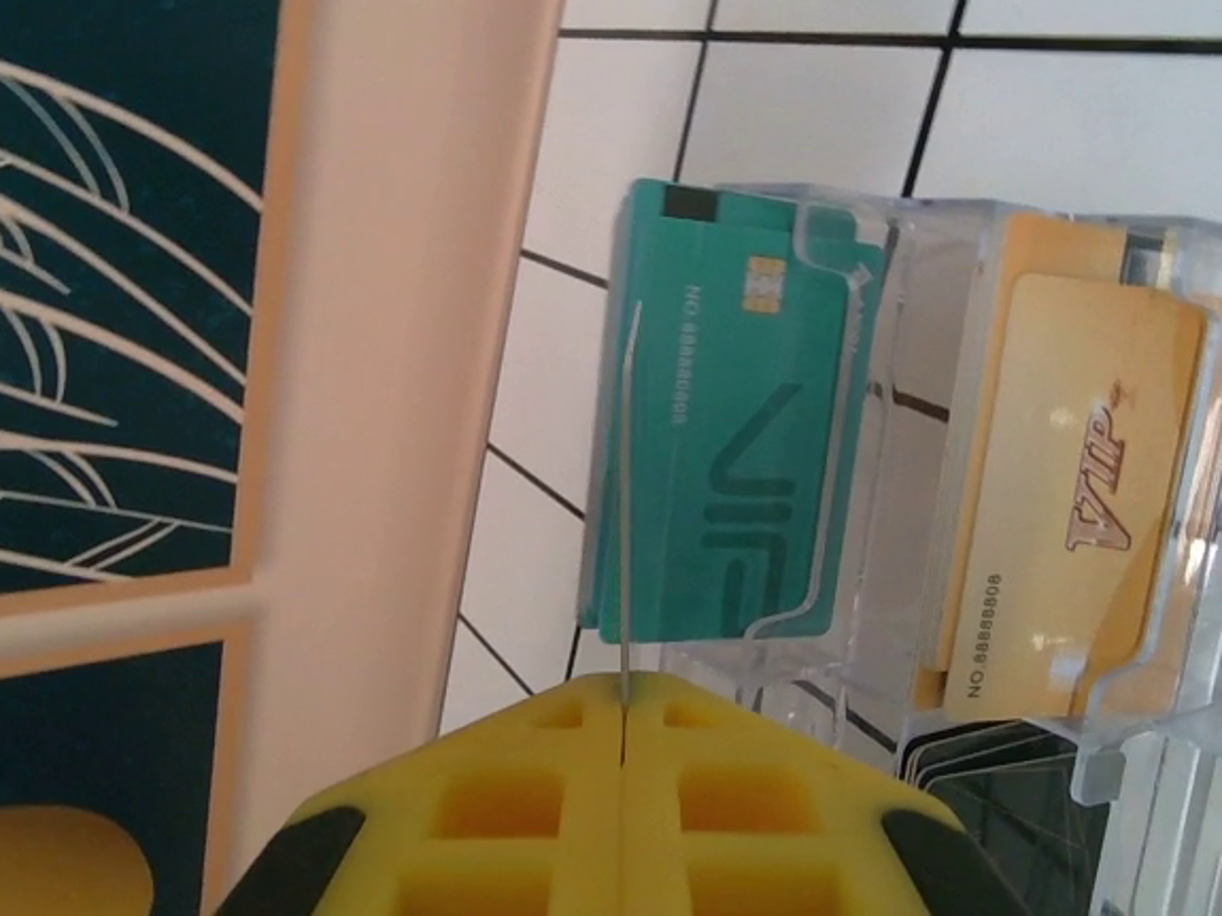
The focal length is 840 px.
[request] How long is the teal card located at column 751, row 351 in actual size (meters)? Reply in plain English.
[reply] close to 0.09 m
[request] Tell me the distance from the camera to the teal card located at column 751, row 351. In meters, please. Reply in plain English.
[reply] Its depth is about 0.17 m.
[request] How far does the camera sit from the tan VIP card located at column 1099, row 358 (meters)? Reply in plain English.
[reply] Its depth is about 0.16 m.
